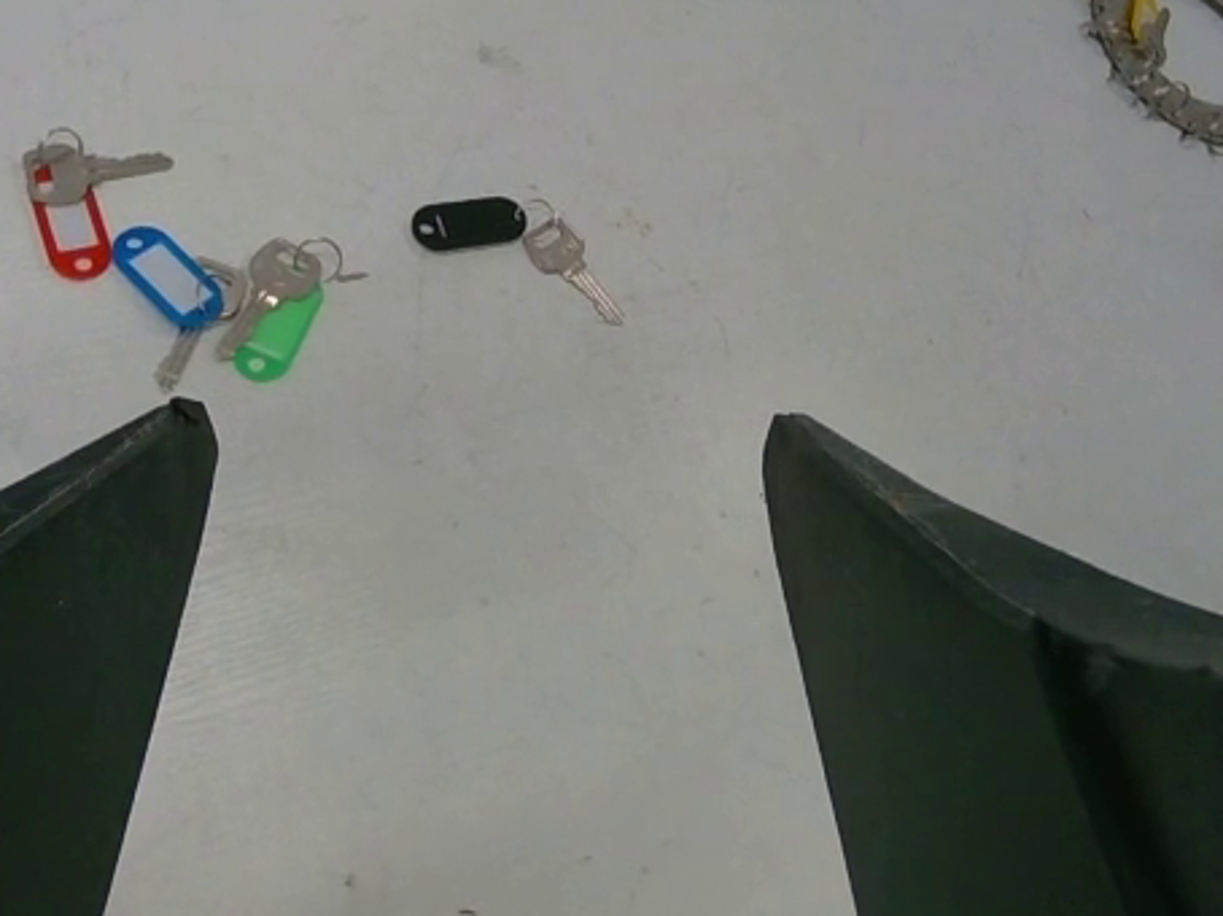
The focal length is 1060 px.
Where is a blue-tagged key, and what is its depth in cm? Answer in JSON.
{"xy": [184, 292], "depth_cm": 38.7}
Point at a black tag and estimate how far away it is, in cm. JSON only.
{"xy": [459, 224], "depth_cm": 42.9}
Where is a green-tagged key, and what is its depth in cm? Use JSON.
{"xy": [268, 354], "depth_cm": 38.8}
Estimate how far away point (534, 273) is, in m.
0.435
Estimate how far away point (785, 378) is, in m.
0.448
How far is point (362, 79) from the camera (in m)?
0.449
